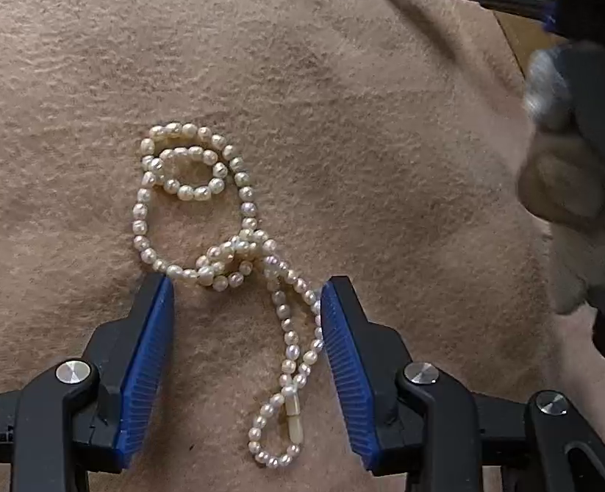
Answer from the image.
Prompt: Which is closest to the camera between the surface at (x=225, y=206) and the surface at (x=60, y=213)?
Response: the surface at (x=60, y=213)

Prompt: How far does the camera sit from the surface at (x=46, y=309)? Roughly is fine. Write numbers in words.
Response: eleven centimetres

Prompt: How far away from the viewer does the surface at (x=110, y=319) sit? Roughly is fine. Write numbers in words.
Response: eleven centimetres

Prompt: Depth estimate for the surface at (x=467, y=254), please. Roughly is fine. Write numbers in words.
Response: eighteen centimetres

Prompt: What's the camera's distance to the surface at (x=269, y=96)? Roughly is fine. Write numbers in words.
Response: fifteen centimetres

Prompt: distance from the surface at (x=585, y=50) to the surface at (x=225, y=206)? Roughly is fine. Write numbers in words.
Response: twelve centimetres

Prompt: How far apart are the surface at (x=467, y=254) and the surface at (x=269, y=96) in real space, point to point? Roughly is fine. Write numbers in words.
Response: ten centimetres

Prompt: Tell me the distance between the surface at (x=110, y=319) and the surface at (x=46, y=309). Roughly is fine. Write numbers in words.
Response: two centimetres

